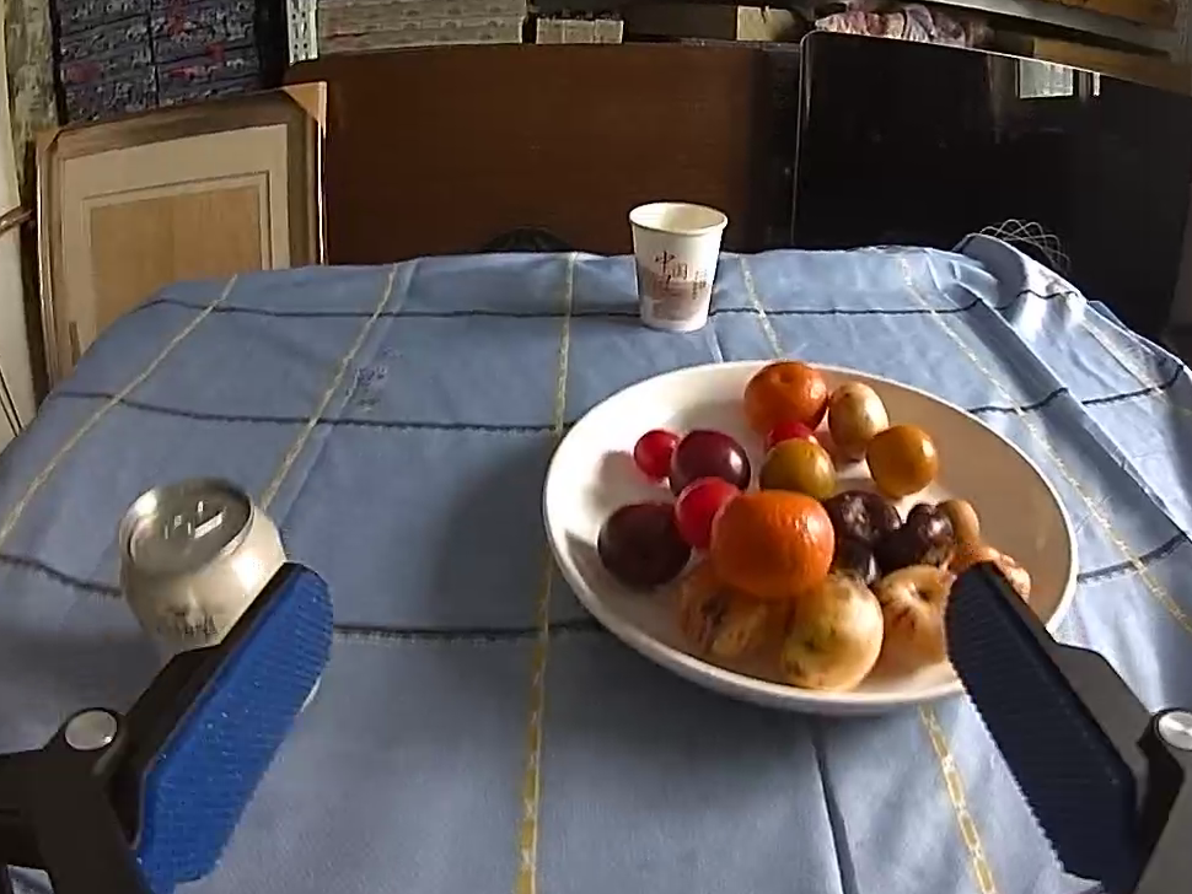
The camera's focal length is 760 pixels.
Input: What's the camera's distance to the white paper cup?
A) 21.1 inches
B) 41.9 inches
Output: A
Input: Give me the longest visible dimension of the white paper cup.
A) 2.8 inches
B) 4.1 inches
Output: B
Input: Ignore everything else; how wide is the white paper cup?
A) 2.3 inches
B) 9.3 inches
C) 18.5 inches
D) 4.7 inches
Output: A
